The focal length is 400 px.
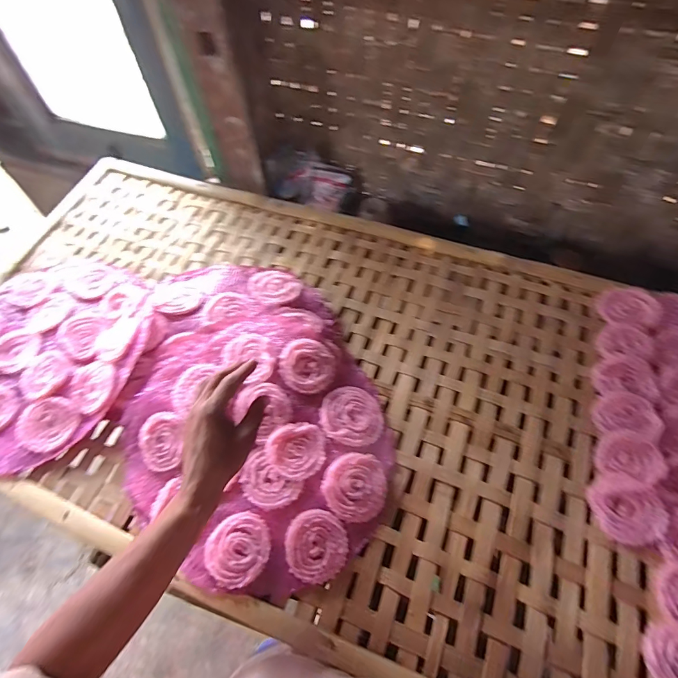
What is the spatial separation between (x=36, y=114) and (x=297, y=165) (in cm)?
61.5

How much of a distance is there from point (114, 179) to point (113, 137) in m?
0.18

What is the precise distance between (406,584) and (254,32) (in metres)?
0.86

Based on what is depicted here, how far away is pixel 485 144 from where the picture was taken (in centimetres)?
69.8

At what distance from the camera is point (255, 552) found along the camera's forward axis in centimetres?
44.7

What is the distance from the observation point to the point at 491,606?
17.00 inches

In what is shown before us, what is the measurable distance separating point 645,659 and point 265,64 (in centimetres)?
97.9

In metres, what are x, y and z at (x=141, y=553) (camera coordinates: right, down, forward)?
(-0.189, 0.206, 0.372)

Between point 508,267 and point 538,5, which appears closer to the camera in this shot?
point 538,5

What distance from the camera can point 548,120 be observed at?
2.085ft

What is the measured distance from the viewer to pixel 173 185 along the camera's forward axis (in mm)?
773

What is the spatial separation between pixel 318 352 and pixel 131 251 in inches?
16.28

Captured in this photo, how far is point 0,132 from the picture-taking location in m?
0.98

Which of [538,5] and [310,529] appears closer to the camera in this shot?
[310,529]

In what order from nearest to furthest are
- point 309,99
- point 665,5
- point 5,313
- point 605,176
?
point 665,5 < point 5,313 < point 605,176 < point 309,99

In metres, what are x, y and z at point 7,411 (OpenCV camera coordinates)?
(-0.458, 0.101, 0.535)

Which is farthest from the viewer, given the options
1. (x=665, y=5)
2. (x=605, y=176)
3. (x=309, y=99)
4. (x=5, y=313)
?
(x=309, y=99)

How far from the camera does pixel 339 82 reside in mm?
707

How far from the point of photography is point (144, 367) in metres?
0.56

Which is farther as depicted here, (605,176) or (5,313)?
(605,176)

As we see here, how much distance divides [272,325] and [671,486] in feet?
1.76

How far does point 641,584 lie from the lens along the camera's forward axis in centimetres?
43.7

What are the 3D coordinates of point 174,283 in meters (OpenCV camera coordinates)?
(-0.273, -0.092, 0.656)
